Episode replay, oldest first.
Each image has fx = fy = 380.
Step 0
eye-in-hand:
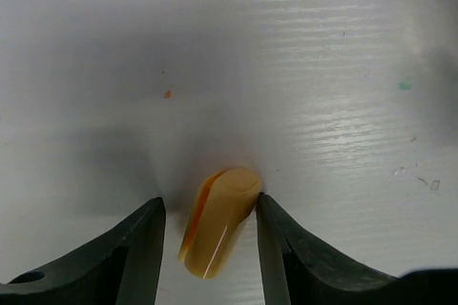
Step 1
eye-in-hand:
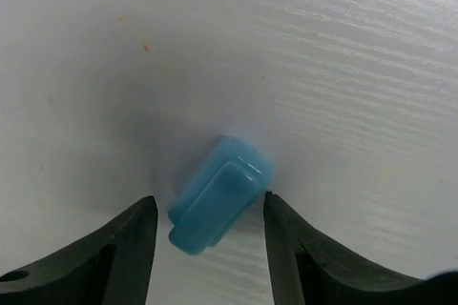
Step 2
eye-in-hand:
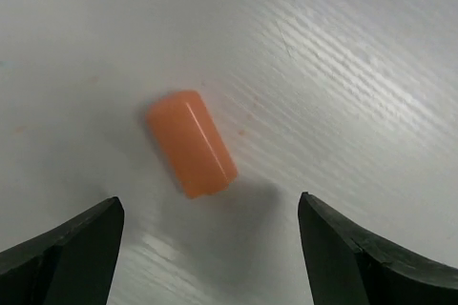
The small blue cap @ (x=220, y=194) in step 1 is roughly 0.9 inches across.
